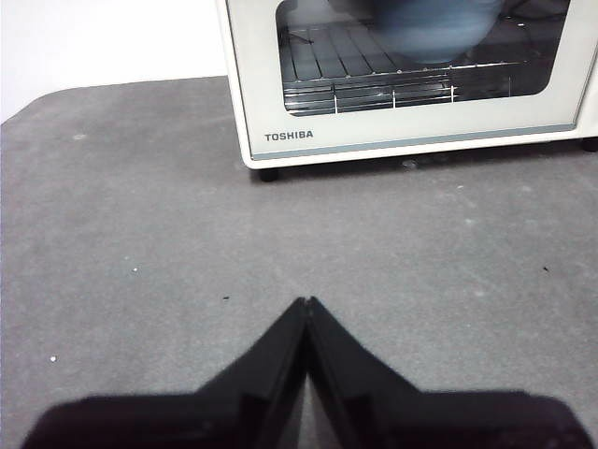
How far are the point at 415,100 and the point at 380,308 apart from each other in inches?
7.33

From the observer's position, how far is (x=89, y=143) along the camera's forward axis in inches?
20.09

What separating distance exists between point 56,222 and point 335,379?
372 millimetres

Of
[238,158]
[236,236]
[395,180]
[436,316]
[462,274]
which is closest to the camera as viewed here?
[436,316]

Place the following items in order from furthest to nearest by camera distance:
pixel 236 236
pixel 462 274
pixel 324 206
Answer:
pixel 324 206, pixel 236 236, pixel 462 274

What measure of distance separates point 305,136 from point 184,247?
139 mm

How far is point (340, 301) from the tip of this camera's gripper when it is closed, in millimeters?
158

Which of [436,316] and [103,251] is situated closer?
[436,316]

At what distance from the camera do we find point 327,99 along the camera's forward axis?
351 millimetres

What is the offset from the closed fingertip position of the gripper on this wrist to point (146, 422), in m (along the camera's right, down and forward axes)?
(-0.021, -0.005, -0.070)

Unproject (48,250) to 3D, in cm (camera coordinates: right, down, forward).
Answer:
(-20.9, 2.0, 34.5)

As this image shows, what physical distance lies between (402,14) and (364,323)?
8.98 inches

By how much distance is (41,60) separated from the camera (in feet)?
2.191

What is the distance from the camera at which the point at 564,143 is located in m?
0.432

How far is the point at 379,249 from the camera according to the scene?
1.046ft

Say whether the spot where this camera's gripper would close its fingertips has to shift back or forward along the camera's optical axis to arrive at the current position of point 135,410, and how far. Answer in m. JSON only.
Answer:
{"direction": "back", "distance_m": 0.068}

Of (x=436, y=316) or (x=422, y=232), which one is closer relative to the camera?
(x=436, y=316)

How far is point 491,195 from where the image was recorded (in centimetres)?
36.7

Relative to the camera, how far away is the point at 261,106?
1.142 feet

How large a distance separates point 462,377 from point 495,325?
0.146 ft

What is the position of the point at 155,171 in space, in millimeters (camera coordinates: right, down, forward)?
(-157, -56, 443)

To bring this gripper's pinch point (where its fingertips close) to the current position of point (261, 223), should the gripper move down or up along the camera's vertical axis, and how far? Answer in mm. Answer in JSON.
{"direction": "up", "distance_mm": 31}

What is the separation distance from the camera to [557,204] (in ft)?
1.146

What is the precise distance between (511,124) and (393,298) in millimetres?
210

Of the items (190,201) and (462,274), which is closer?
(462,274)

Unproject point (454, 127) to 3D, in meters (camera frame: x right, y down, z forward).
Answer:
(0.131, -0.086, 0.376)

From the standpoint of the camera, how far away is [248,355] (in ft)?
0.305
